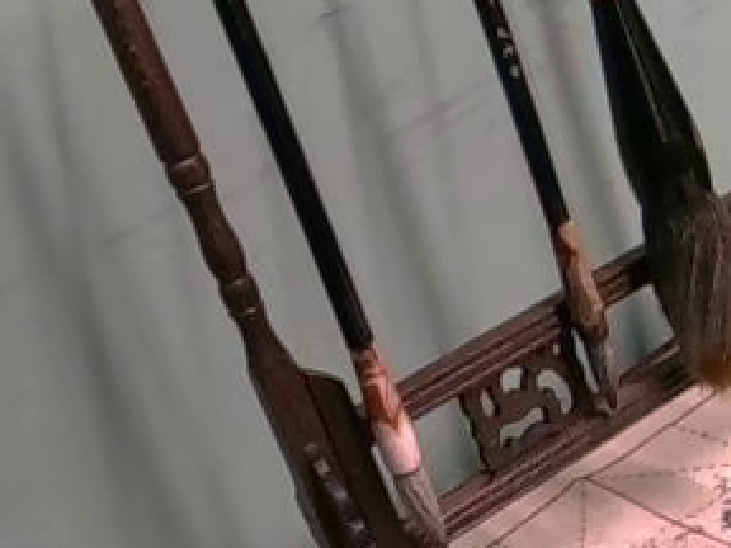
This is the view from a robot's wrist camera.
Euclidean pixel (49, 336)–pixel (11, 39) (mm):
150
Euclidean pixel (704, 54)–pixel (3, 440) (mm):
480
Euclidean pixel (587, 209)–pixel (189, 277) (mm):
253
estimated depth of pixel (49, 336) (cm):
49.5
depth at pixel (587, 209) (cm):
63.1
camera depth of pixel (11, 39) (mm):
465
